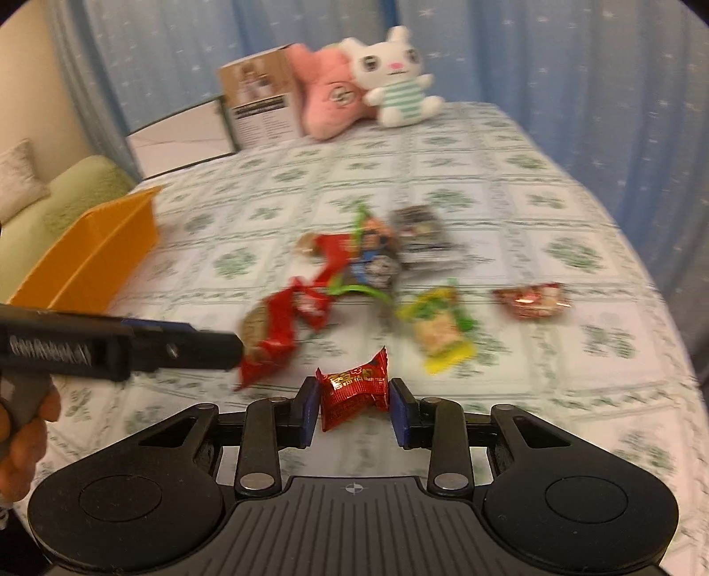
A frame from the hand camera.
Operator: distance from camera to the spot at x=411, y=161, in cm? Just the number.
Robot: 38.4
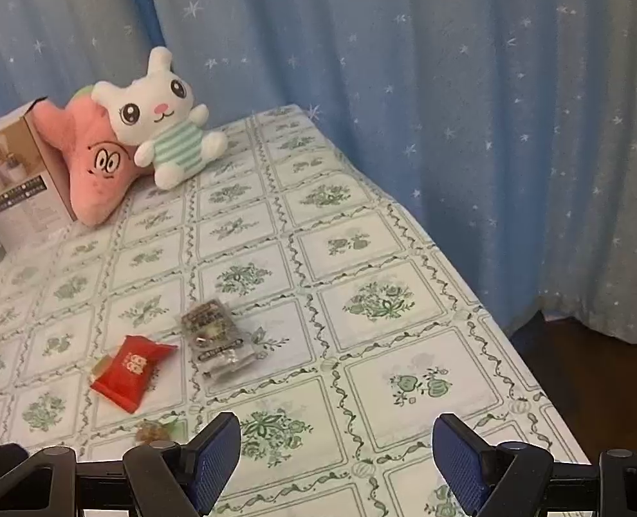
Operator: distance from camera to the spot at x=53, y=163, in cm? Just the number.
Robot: 62.5
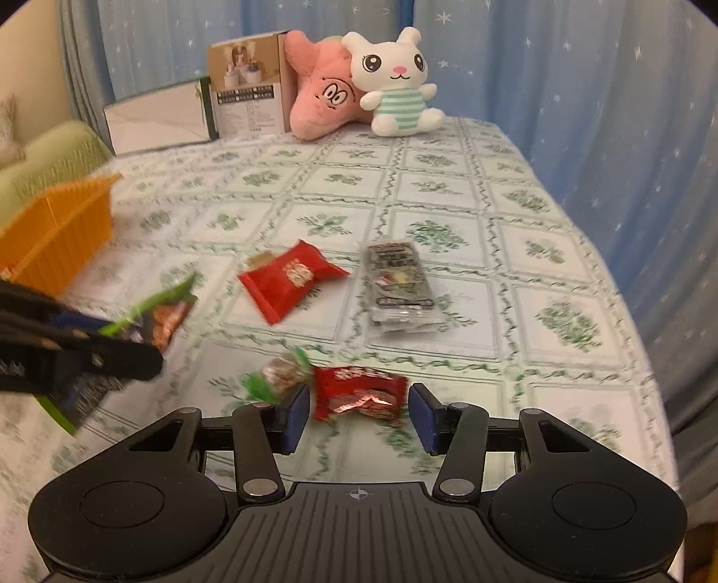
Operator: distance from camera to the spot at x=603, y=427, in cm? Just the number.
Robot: 15.3
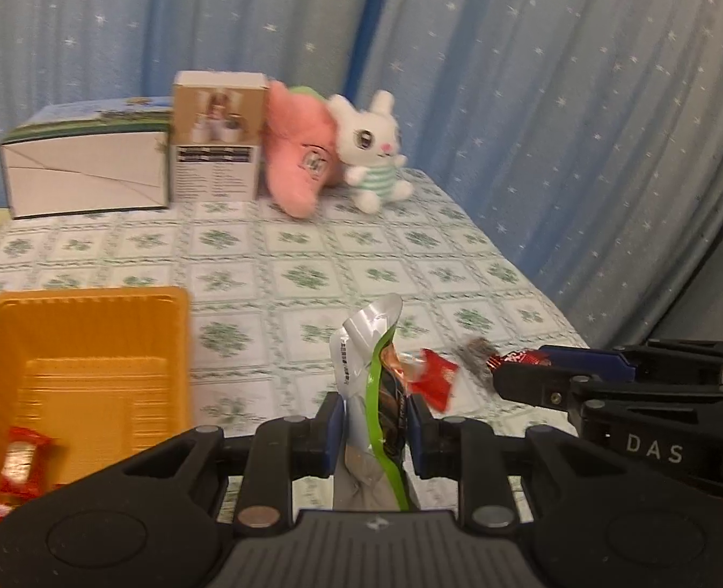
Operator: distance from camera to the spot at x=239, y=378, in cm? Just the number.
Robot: 36.0
